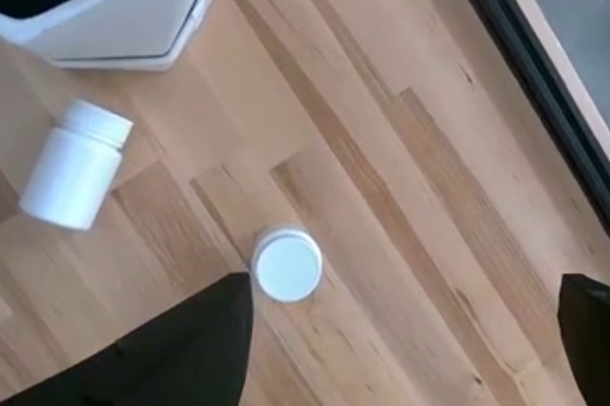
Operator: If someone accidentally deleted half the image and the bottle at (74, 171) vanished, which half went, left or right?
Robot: left
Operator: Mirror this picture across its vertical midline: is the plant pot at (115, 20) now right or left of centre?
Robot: right
